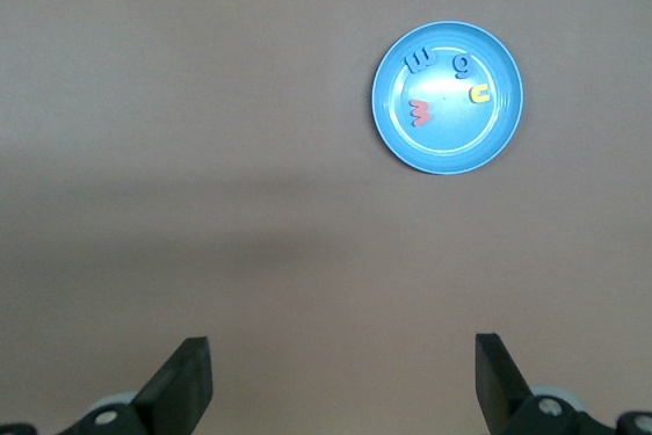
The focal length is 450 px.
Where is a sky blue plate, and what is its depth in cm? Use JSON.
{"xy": [447, 94], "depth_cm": 59.9}
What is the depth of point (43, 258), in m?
0.62
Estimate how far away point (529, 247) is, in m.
0.64
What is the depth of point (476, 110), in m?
0.60
